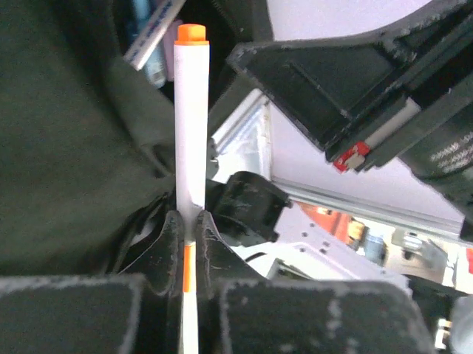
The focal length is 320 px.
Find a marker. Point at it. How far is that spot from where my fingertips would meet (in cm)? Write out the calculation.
Where the fingertips would meet: pixel (191, 216), depth ~ 14.9 cm
Marker: pixel (190, 44), depth ~ 11.2 cm
Ahead = object depth - fingertip depth = 11.2 - 14.9 = -3.7 cm
Right of the fingertips ~ 0.0 cm
Down from the fingertips ~ -6.5 cm
Straight-line distance = sqrt(ahead**2 + right**2 + down**2) = sqrt((-3.7)**2 + 0.0**2 + (-6.5)**2) = 7.5 cm
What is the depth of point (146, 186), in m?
0.285
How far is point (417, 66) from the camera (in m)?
0.153
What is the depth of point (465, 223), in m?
0.191
